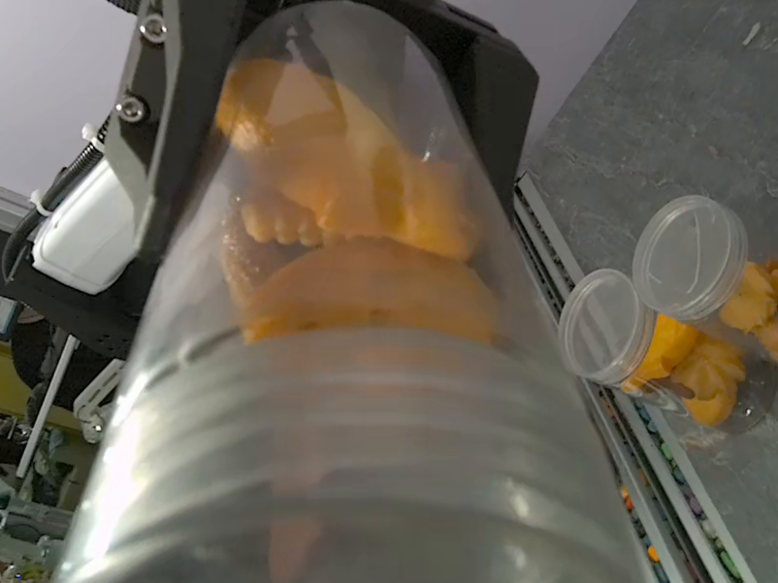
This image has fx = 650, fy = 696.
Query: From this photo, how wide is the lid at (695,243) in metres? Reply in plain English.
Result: Just about 0.057 m.
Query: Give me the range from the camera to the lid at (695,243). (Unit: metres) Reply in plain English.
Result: 0.351 m.
